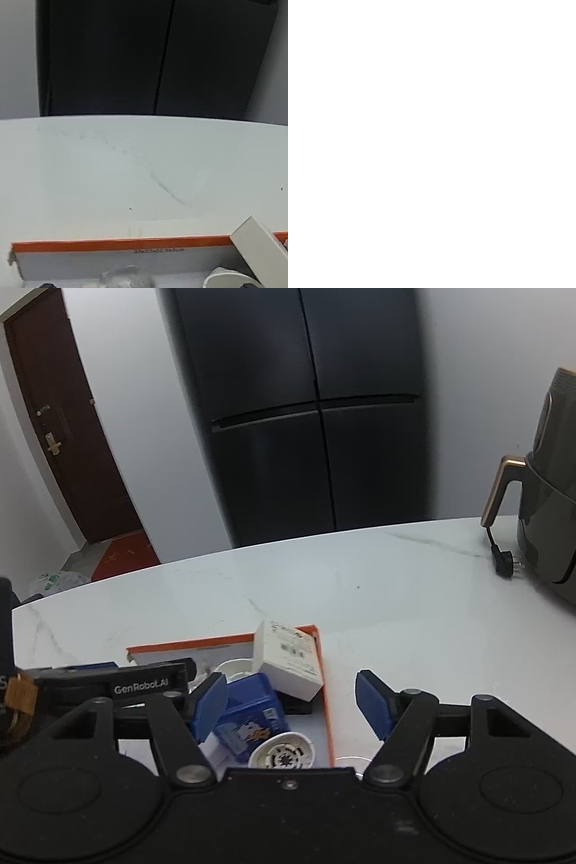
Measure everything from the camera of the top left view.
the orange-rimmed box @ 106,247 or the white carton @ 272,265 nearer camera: white carton
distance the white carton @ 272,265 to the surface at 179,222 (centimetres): 12.9
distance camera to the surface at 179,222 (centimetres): 31.8
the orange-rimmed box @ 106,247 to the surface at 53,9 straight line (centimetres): 100.0
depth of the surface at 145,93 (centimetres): 130.0
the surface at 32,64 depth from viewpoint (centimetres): 111.7
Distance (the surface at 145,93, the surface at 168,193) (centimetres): 98.4
